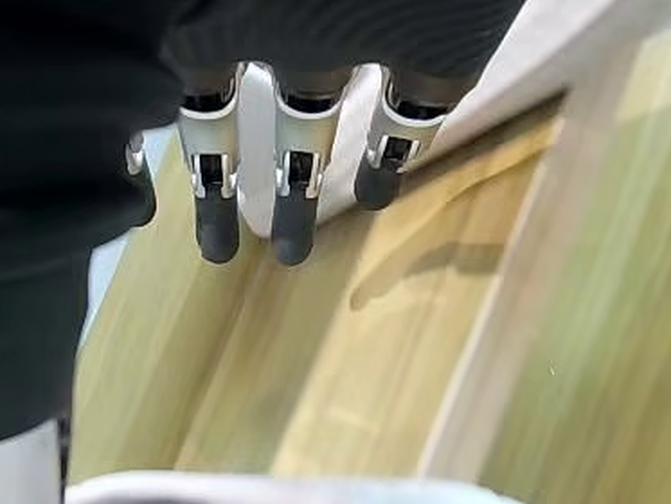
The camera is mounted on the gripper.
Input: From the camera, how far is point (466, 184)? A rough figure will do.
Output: approx. 7 inches
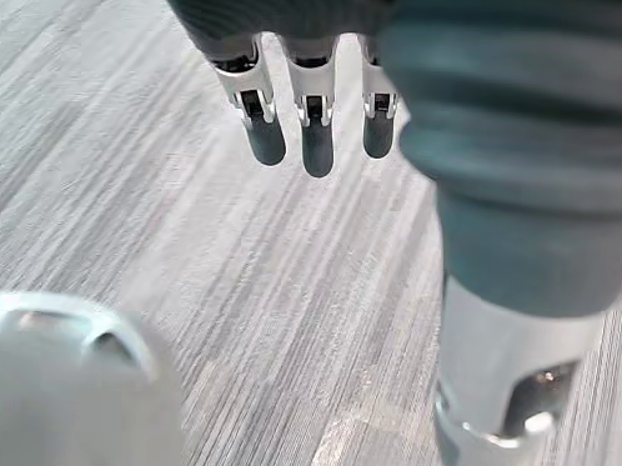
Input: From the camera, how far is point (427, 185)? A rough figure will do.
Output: approx. 27 inches
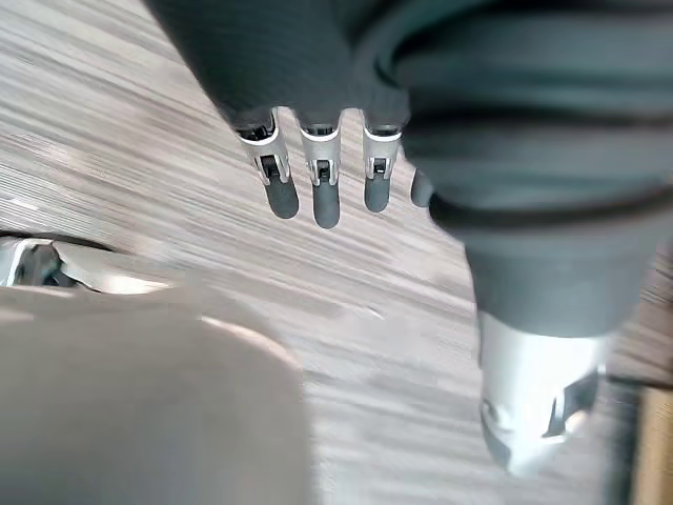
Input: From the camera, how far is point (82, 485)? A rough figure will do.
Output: approx. 5 inches
